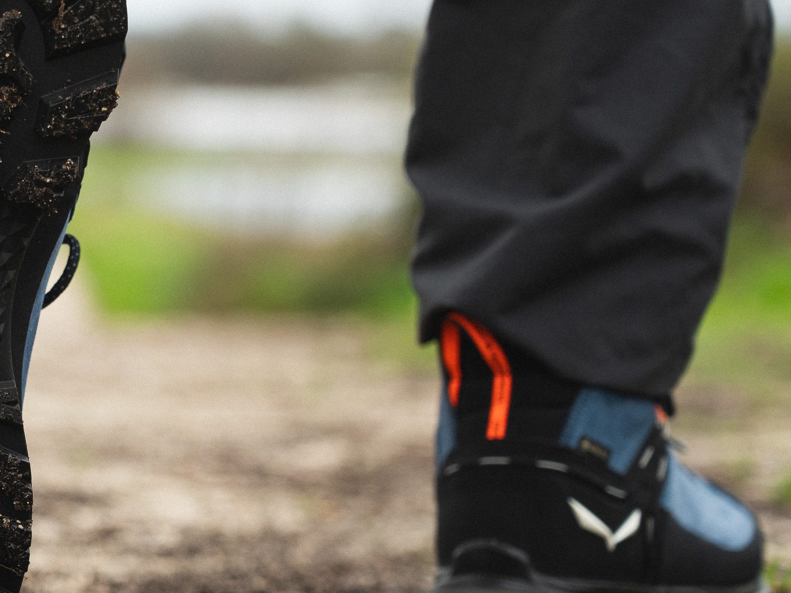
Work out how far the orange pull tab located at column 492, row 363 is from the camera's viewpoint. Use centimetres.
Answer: Roughly 79.9 centimetres
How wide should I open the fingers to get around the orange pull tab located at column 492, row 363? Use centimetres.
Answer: Roughly 2.7 centimetres
